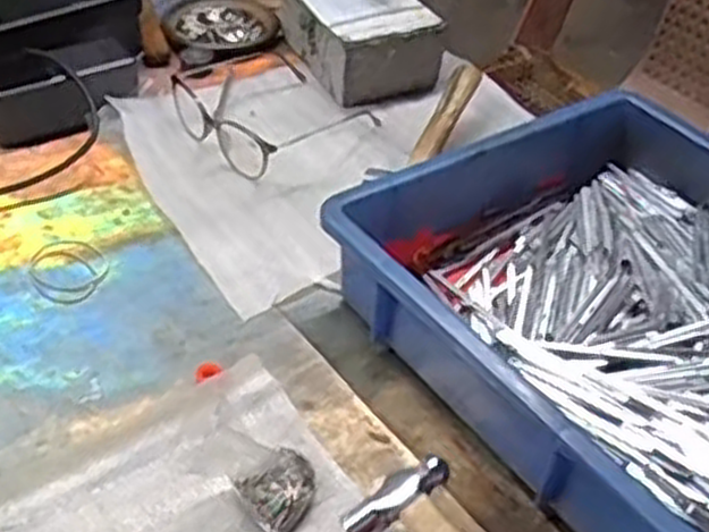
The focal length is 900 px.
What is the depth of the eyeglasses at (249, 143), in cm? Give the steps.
Edge pixels: (170, 76), (377, 126)
Real size ≈ 18.4 cm
Size in pixels = √((377 - 170)² + (126 - 76)²) = 213 px
Depth = focal length · real size / size in pixels = 900 · 18.4 / 213 = 77.7 cm
